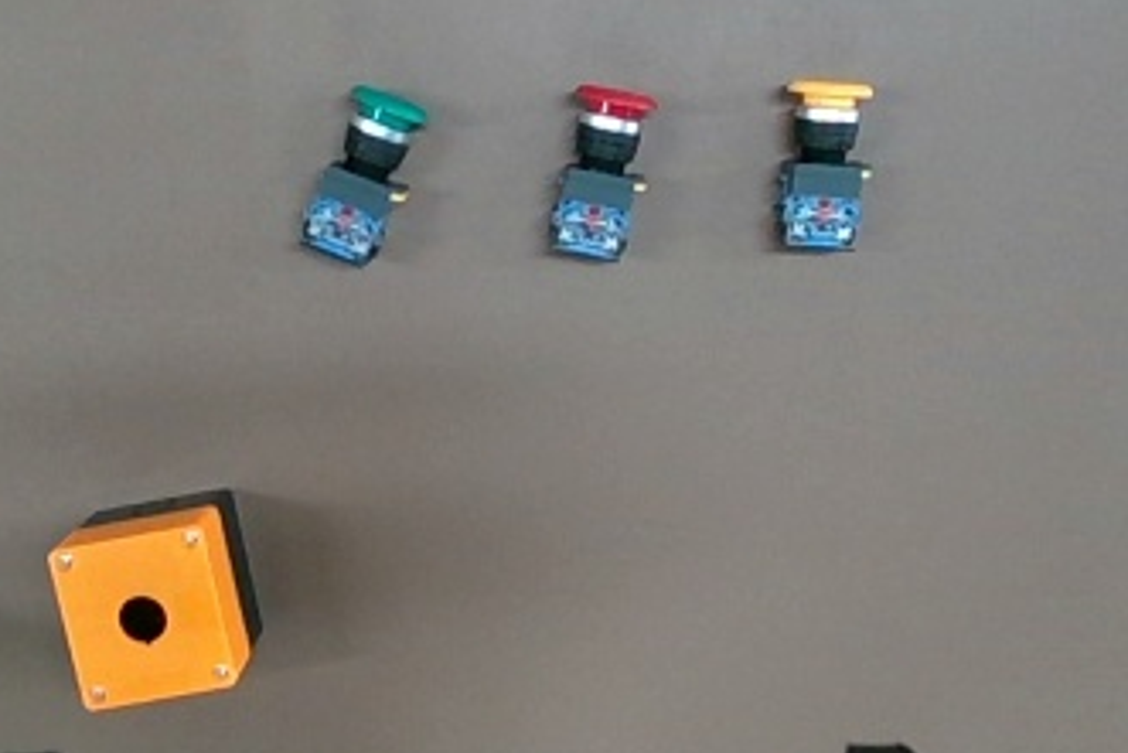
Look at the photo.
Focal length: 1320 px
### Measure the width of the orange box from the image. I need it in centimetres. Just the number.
8.5

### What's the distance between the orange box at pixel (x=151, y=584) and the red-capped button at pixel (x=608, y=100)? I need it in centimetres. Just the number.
30.4

